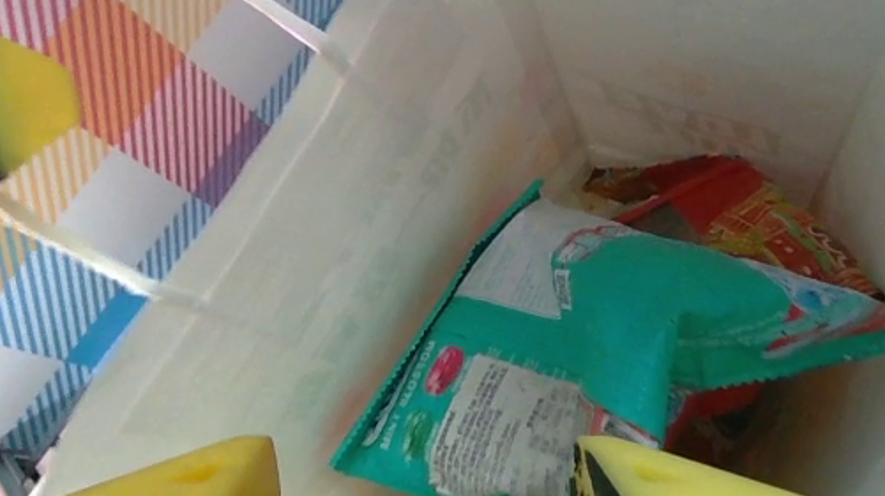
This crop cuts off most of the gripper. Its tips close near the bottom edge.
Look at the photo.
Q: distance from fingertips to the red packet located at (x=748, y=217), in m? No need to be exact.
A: 0.19
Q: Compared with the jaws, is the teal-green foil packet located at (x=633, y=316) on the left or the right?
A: right
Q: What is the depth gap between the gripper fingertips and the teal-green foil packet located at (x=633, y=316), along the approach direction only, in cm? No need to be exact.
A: 8
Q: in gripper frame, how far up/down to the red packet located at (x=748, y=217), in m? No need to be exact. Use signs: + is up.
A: -0.03
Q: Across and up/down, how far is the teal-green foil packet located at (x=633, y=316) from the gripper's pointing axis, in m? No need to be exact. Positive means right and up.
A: (0.06, -0.03)
